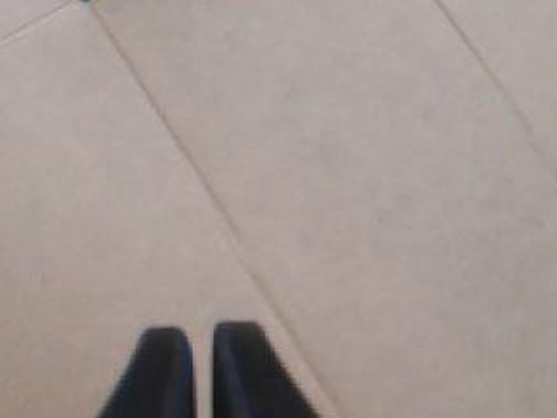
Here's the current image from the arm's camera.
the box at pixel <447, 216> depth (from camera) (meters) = 0.320
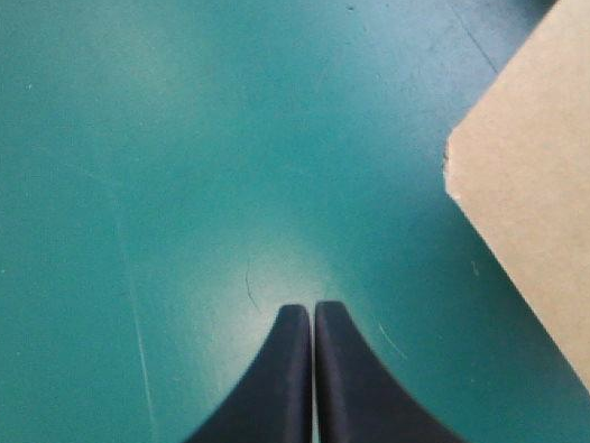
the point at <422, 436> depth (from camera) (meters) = 0.070
